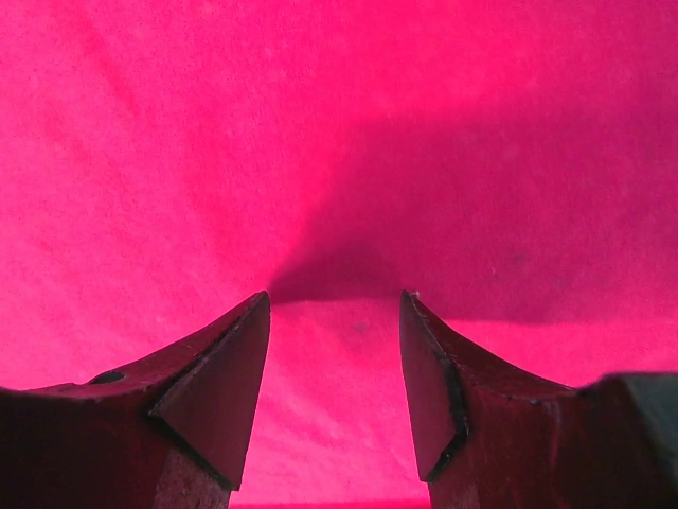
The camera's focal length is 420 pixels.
**From the camera, how far is the point at [558, 280]?
A) 13.6 centimeters B) 24.6 centimeters**
A

**Is the camera closer to the point at [46, 355] than to the point at [621, 109]?
A) No B) Yes**
A

**Of the point at [634, 339] and the point at [408, 368], is the latter farther from the camera?
A) No B) Yes**
A

**How far does the point at [191, 415] lie from the point of view of this shot?
A) 12.0 centimeters B) 5.0 centimeters C) 7.7 centimeters**
C

**Along the viewing direction, how far away is the point at [471, 349]?
A) 1.9 centimeters B) 9.3 centimeters C) 4.3 centimeters D) 0.9 centimeters**
B

**Distance of the point at [191, 415] relative to the point at [634, 339]?
A) 14.6 centimeters B) 8.5 centimeters C) 43.1 centimeters D) 25.1 centimeters**
A

